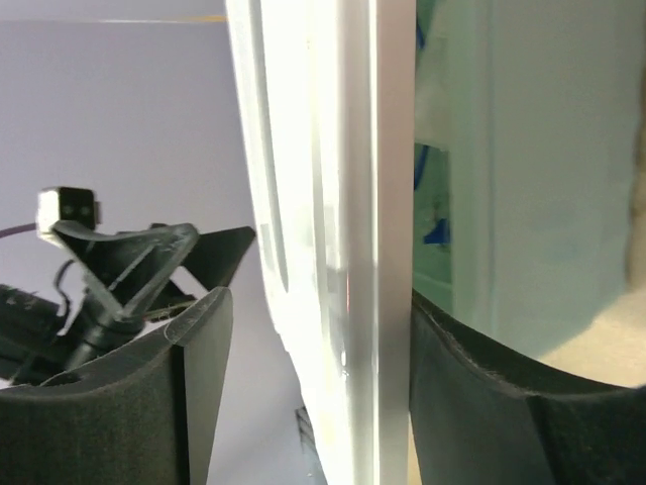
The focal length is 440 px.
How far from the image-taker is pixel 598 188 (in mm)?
243

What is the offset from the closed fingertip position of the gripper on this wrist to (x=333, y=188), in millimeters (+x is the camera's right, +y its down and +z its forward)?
(6, -32, -30)

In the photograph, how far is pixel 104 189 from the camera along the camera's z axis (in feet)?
2.283

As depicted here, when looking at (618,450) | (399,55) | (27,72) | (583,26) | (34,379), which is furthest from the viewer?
(27,72)

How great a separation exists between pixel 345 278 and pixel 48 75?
0.729 meters

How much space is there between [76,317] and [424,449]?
357 millimetres

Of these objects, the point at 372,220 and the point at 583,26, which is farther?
the point at 583,26

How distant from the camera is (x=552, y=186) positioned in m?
0.246

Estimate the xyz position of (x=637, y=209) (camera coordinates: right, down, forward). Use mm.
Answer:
(171, -18, 238)

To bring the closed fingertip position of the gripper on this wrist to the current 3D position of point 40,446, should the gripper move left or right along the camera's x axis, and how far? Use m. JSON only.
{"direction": "left", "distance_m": 0.031}

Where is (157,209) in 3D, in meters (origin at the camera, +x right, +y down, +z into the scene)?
(-0.277, -0.055, 0.733)

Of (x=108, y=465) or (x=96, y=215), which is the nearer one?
(x=108, y=465)

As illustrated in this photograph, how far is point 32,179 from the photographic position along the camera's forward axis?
0.653 m

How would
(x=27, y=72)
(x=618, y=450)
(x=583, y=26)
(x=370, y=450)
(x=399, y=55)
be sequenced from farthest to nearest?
1. (x=27, y=72)
2. (x=583, y=26)
3. (x=370, y=450)
4. (x=399, y=55)
5. (x=618, y=450)

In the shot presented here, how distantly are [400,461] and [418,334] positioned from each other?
0.046 metres

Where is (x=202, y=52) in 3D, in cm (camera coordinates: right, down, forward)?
(-20.6, -32.5, 74.9)

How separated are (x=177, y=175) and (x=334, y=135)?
2.244 feet

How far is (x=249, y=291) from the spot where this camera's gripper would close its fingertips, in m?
0.677

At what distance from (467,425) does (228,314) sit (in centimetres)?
8.8

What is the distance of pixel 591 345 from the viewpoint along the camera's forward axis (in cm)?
27.8

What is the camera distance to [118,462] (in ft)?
0.217

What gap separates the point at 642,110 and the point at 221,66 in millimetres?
679

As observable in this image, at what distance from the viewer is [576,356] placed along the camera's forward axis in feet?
0.949

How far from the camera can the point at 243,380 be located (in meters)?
0.815

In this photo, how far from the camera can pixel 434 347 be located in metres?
0.103

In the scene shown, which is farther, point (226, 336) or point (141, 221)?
point (141, 221)

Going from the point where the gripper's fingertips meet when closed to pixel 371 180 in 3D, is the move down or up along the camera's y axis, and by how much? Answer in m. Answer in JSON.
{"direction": "up", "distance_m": 0.033}
